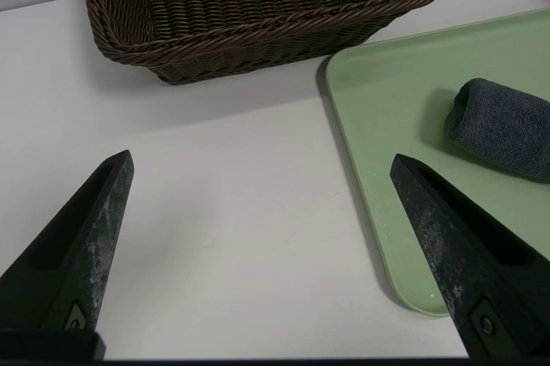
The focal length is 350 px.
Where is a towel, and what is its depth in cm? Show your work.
Position in the image: (516, 129)
Opposite edges: (506, 172), (532, 94)
Apparent size = sqrt((532 - 506)**2 + (172 - 94)**2) = 82 px
Actual size ~ 6.9 cm
Distance from the camera = focal length * actual size / apparent size = 350 * 6.9 / 82 = 29.5 cm
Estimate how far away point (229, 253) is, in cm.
31.7
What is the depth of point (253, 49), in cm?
32.2
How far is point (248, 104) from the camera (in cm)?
36.8
